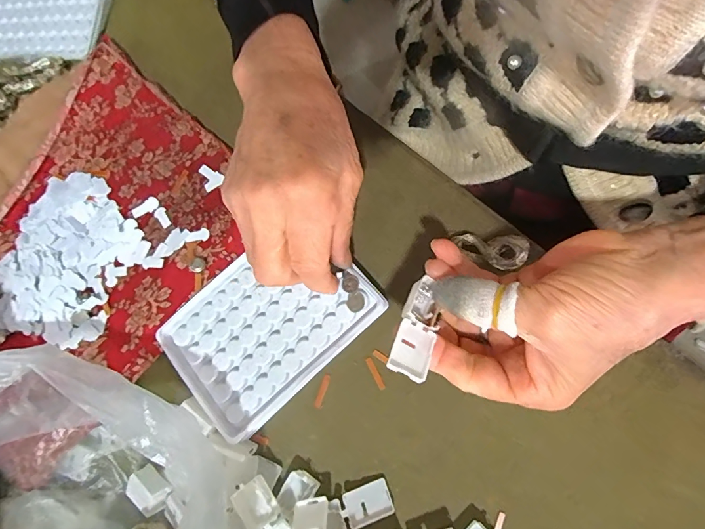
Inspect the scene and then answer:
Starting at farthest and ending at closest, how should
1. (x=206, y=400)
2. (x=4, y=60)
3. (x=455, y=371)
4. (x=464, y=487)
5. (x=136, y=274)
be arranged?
(x=4, y=60)
(x=136, y=274)
(x=206, y=400)
(x=464, y=487)
(x=455, y=371)

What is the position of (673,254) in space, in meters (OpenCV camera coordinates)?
(0.149, -0.005, 0.175)

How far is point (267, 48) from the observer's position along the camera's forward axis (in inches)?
8.73

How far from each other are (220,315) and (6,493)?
0.562ft

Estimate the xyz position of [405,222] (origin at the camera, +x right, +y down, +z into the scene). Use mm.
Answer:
(39, -30, 286)

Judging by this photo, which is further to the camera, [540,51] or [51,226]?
[51,226]

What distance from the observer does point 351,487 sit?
0.250 meters

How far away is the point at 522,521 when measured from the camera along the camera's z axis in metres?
0.230

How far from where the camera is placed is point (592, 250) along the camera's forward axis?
18.2 cm

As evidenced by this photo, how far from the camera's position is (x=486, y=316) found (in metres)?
0.186

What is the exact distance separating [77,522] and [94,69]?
0.337 metres

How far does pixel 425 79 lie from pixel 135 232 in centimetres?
26.3

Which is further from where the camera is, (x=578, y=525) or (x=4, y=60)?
(x=4, y=60)

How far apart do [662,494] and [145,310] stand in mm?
340

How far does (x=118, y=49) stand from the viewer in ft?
1.194

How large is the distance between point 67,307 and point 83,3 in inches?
10.96

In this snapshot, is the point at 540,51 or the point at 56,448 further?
the point at 56,448

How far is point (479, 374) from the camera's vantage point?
19.9cm

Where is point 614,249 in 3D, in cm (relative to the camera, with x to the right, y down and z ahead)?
(12.3, -0.7, 17.9)

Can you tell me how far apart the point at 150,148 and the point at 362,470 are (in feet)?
0.926

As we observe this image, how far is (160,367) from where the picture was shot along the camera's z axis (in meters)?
0.293

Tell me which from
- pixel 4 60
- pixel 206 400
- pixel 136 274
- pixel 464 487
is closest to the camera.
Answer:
pixel 464 487

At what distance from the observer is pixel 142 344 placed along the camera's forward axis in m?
0.291
